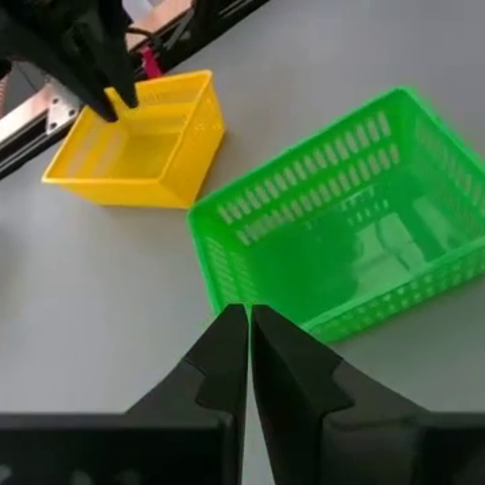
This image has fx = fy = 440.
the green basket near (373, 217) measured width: 14.6 centimetres.
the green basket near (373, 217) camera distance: 26.4 centimetres.
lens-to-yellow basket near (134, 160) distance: 43.8 centimetres.
